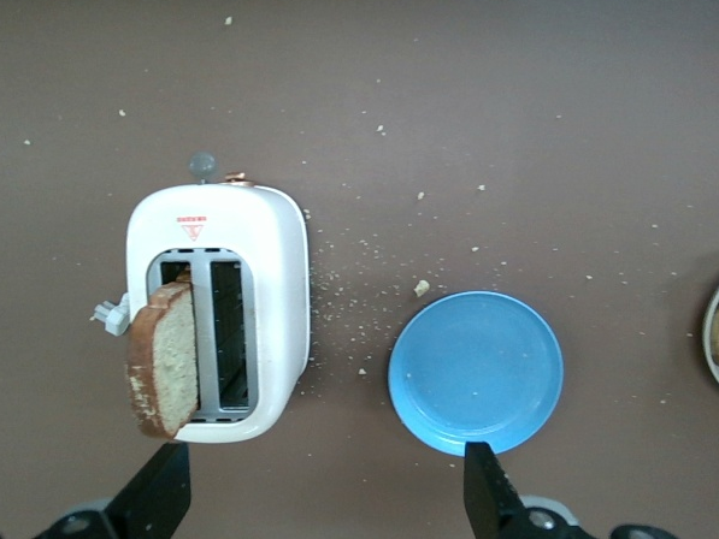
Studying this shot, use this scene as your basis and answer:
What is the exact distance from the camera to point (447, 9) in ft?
1.636

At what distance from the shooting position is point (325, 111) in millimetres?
515

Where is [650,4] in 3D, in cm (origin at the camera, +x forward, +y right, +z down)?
(49.5, 30.8, -28.1)

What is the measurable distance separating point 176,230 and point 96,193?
230mm

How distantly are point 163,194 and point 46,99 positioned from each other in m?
0.273

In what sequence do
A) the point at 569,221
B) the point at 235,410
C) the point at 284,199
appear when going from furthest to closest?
the point at 569,221 > the point at 284,199 > the point at 235,410

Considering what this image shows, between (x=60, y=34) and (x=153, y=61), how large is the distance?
0.104m

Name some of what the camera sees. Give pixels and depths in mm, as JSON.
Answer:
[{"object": "blue plate", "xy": [475, 369], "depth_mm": 547}, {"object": "white toaster", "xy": [276, 295], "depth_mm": 383}]

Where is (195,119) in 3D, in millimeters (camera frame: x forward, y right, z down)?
(518, -182, -167)

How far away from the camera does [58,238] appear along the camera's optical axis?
0.538 meters

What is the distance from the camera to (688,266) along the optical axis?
53.3 centimetres

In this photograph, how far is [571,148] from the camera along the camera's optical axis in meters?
0.517

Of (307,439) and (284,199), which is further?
(307,439)

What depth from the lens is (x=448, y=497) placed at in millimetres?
577

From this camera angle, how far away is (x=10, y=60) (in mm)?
511

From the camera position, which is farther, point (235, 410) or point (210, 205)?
point (235, 410)

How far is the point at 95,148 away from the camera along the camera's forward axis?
0.523 m

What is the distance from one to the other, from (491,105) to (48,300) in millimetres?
559
